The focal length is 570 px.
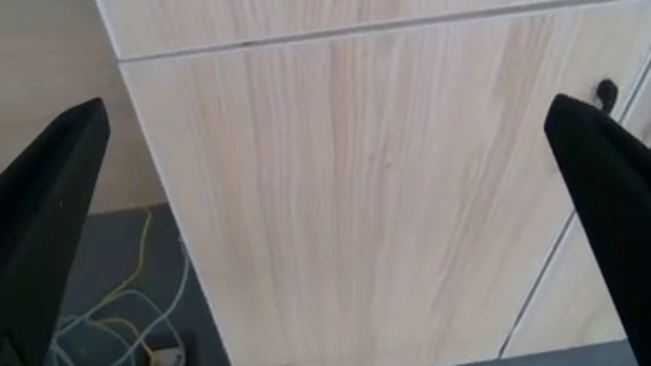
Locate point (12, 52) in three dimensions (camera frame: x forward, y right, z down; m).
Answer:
(0.896, -0.527, -0.219)

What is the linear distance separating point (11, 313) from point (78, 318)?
1.160m

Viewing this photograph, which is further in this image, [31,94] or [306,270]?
[31,94]

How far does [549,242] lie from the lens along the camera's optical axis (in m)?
0.751

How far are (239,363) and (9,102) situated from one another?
61.5cm

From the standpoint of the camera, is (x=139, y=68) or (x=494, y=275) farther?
(x=494, y=275)

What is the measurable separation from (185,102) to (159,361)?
0.759m

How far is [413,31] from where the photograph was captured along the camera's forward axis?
0.458 m

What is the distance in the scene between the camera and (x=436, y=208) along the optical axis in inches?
24.97

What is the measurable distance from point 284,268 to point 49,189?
585 millimetres

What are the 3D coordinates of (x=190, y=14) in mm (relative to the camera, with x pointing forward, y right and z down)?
(410, -103, -127)

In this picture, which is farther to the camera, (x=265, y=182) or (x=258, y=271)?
(x=258, y=271)

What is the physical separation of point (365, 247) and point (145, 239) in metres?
0.689

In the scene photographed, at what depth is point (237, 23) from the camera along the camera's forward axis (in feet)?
1.401

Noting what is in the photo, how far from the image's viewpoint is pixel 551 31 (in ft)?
1.580

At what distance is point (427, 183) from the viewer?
602 mm

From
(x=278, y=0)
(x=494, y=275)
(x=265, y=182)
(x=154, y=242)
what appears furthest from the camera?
(x=154, y=242)

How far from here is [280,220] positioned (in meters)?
0.593

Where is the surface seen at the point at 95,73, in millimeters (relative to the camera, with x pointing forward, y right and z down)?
(954, -406, -193)

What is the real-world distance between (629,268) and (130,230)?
3.980 ft

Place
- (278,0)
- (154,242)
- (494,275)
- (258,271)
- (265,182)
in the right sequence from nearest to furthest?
(278,0)
(265,182)
(258,271)
(494,275)
(154,242)

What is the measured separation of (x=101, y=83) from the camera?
97.6 centimetres

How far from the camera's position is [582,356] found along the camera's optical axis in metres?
1.035
